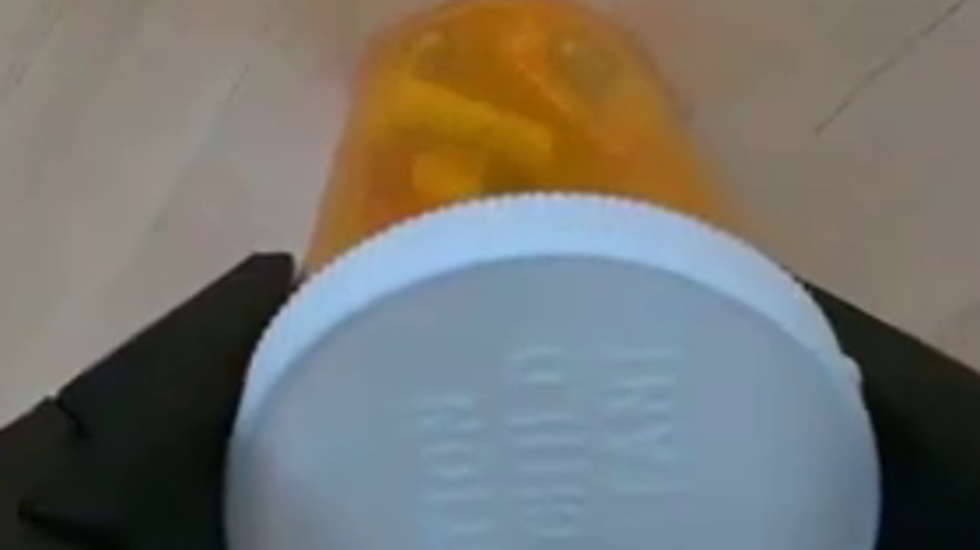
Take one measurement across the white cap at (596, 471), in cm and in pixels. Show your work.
Actual size ~ 4.2 cm
Endpoints: (229, 471), (876, 471)
Size in pixels = 876 - 229 = 647 px
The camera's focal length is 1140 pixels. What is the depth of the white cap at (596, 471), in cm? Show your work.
Depth = focal length * actual size / size in pixels = 1140 * 4.2 / 647 = 7.4 cm
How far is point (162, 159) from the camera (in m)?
0.138
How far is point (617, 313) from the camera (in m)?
0.069
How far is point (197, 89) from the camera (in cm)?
13.4
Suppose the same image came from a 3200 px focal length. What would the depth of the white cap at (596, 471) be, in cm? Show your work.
Depth = focal length * actual size / size in pixels = 3200 * 4.2 / 647 = 20.8 cm
